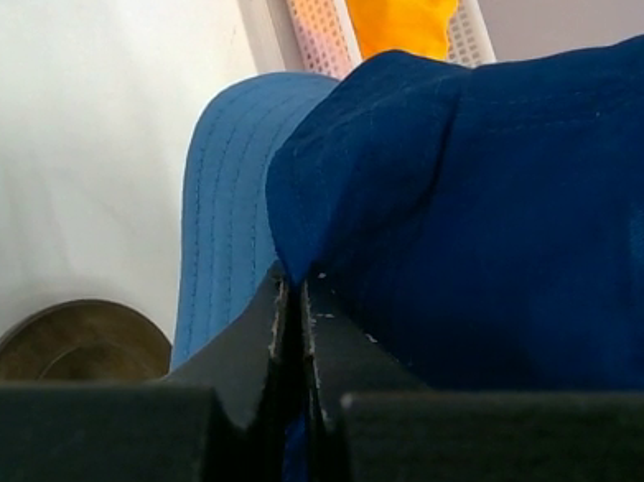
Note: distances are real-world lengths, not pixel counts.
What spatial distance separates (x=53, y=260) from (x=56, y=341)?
0.218 ft

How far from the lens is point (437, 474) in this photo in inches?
1.28

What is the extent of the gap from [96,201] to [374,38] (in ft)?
1.062

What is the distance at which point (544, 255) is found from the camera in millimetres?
147

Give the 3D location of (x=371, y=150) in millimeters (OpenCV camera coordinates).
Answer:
(11, -21, 145)

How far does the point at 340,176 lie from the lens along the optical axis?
14.2 centimetres

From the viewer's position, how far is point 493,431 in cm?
3.4

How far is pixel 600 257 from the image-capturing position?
144 millimetres

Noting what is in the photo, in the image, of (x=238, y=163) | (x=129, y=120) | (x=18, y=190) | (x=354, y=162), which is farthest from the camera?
(x=129, y=120)

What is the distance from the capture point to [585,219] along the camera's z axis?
0.475 ft

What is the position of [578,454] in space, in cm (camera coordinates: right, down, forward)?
(1.3, 1.1, 3.3)

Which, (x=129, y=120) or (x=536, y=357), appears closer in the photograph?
(x=536, y=357)

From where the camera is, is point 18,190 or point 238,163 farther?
point 18,190

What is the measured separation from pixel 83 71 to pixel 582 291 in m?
0.475

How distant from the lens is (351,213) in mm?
145

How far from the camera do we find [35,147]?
0.476 metres

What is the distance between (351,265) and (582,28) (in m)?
0.771

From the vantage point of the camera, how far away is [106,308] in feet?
1.519

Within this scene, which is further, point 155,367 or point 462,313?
point 155,367

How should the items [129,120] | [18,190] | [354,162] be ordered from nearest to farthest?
[354,162]
[18,190]
[129,120]

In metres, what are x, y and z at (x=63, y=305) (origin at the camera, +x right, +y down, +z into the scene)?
(-0.181, 0.045, 0.448)

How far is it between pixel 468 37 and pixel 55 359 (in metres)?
0.609
